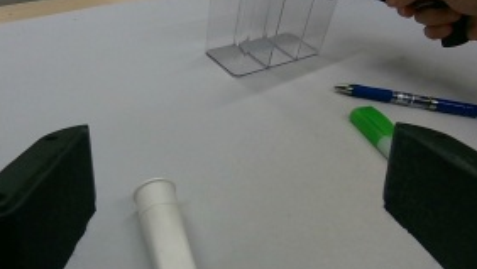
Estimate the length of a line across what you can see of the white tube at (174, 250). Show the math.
Physical size ≈ 2.0 cm
Opposite edges: (151, 257), (189, 247)
Apparent size = √((189 − 151)² + (257 − 247)²) = 39 px
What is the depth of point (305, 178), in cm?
27.2
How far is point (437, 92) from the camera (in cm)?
39.1
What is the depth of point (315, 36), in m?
0.400
